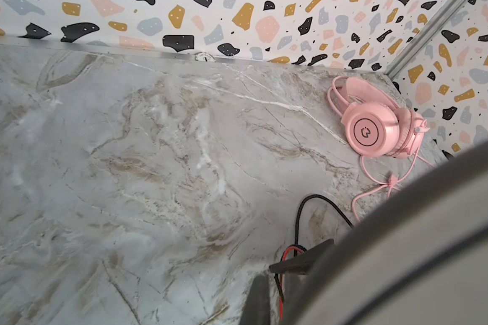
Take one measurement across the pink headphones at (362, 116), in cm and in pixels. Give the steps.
Real size ~ 22.2 cm
Edge pixels: (327, 94), (416, 151)
Size in pixels = sqrt((416 - 327)**2 + (151 - 94)**2) = 106 px
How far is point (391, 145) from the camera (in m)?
0.54
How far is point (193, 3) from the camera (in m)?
0.47
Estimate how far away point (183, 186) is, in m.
0.37
